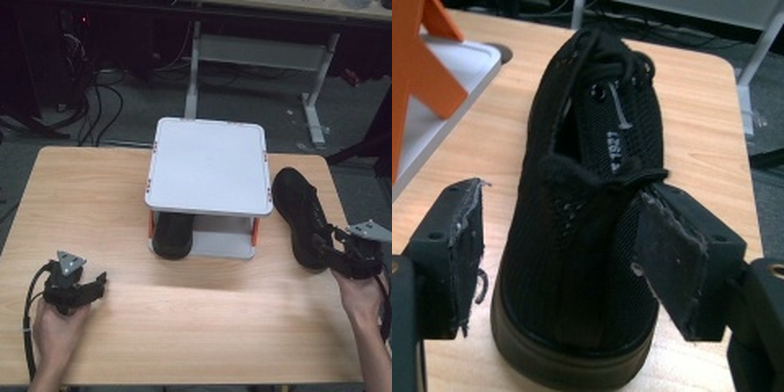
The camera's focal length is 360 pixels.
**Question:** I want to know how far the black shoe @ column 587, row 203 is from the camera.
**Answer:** 13.5 centimetres

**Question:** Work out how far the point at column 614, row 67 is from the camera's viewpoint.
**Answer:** 19.8 centimetres

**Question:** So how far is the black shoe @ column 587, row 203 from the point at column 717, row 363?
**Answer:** 12.5 centimetres

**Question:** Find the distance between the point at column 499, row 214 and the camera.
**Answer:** 23.1 centimetres

